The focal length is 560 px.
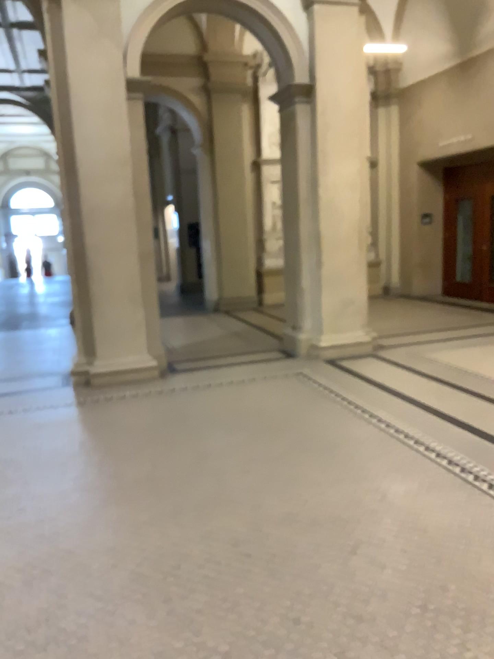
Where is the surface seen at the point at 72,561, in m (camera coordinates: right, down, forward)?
(-0.85, 1.16, 2.72)

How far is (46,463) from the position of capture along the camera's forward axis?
3.91 m

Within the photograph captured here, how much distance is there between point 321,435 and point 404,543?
150 centimetres

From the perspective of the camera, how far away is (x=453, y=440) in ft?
13.0

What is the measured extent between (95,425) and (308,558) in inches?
99.7

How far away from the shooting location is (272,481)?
349 cm

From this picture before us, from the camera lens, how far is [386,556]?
2652mm

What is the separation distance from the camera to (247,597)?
2.41 meters

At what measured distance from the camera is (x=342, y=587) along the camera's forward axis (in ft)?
8.01

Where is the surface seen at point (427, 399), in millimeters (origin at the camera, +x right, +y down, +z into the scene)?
(1576, 667, 4855)

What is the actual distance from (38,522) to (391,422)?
8.69 ft

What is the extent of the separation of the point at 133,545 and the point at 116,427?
1.82m

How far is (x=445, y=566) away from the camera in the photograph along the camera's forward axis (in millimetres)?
2553

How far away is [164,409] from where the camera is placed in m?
4.95

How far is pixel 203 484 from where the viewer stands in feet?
11.5

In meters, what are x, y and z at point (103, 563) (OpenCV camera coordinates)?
(-0.69, 1.16, 2.69)

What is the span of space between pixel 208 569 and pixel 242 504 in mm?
628
